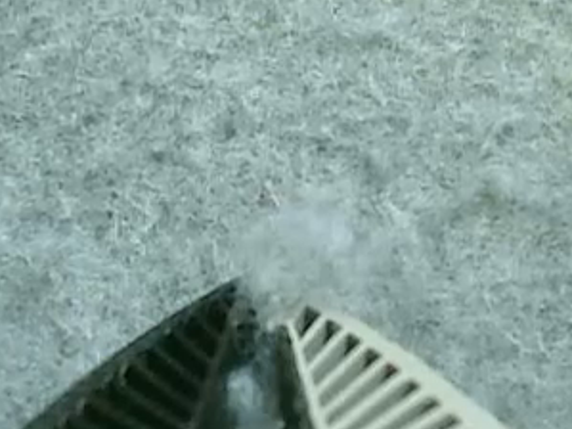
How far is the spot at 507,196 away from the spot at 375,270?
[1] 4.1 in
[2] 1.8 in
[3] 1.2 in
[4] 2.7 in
3
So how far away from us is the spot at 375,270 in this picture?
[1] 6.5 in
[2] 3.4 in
1
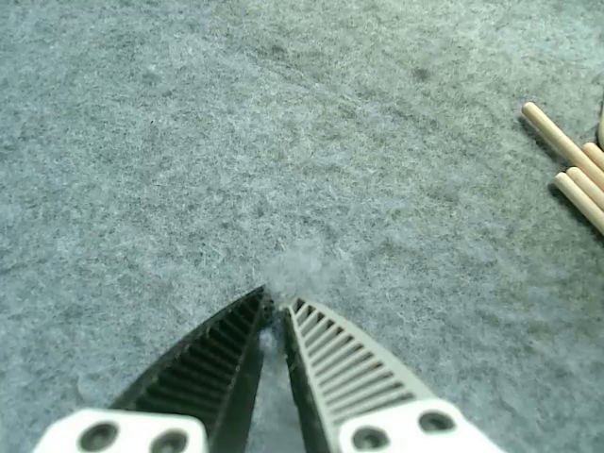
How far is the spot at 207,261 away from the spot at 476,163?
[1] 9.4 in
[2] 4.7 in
2
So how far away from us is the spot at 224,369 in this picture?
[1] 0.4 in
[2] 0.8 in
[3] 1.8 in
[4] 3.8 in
4
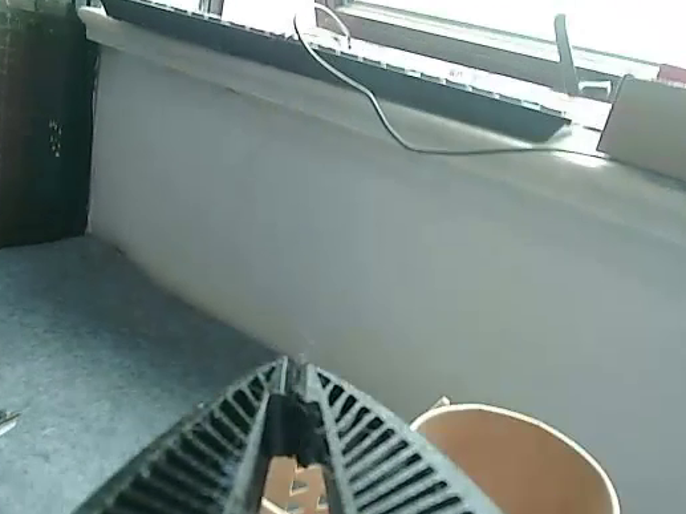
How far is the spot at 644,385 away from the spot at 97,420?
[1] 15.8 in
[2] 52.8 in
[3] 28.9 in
1
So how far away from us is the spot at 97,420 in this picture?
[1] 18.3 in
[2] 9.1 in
1
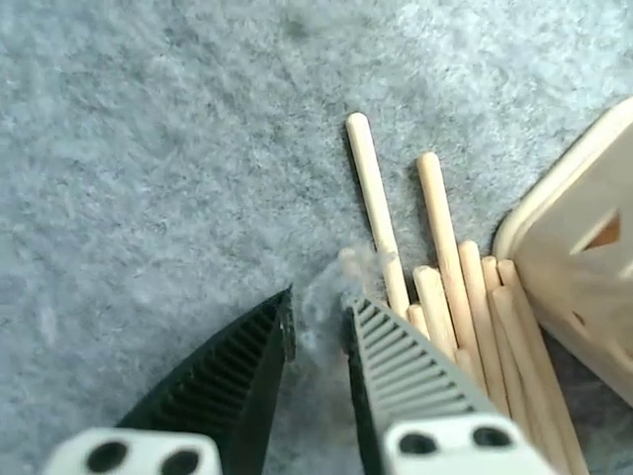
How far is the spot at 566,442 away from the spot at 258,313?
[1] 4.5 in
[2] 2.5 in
1
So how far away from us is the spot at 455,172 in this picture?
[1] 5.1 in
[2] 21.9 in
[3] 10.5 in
1
